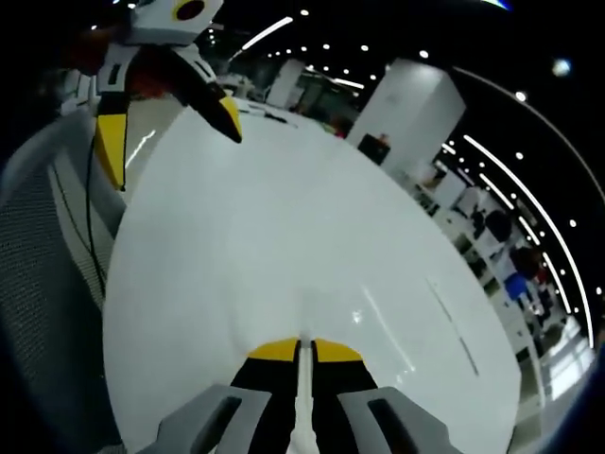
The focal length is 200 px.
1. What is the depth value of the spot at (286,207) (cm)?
Somewhere near 35.7 cm.
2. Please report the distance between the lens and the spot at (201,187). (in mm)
Its depth is about 291 mm.
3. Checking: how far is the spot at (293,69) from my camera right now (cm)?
Estimated at 396.9 cm.
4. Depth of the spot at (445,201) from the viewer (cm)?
189.6 cm, roughly.
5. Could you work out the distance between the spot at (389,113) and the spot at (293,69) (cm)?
Approximately 371.8 cm.
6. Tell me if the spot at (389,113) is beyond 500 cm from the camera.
Nope.
